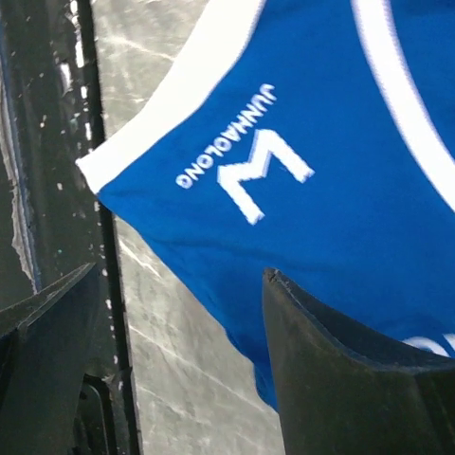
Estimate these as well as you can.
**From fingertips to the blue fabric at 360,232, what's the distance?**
0.078 m

